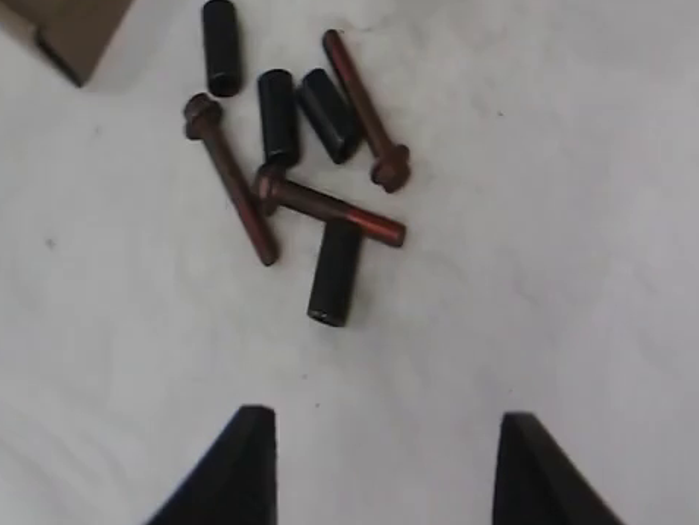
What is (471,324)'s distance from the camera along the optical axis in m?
0.274

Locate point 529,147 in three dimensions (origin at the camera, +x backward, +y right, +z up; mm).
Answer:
(-287, 72, 46)

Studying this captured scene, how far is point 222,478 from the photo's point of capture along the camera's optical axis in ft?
0.311

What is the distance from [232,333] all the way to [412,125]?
0.112m

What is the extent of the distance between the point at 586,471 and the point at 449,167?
125 mm

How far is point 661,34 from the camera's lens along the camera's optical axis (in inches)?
11.35

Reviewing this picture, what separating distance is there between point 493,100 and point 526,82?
0.051 feet

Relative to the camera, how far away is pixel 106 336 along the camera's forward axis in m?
0.302

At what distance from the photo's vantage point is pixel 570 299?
27.0 centimetres

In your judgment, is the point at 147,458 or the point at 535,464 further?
the point at 147,458

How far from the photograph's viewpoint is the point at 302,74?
0.312 m

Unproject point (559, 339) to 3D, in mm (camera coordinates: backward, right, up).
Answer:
(-267, 78, -29)

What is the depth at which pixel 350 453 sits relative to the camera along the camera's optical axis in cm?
26.9

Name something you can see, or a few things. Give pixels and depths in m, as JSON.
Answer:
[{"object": "cardboard box", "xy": [72, 2], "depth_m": 0.310}]

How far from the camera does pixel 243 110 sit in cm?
31.4

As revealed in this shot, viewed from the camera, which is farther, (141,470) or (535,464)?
(141,470)

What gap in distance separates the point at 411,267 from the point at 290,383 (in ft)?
0.211
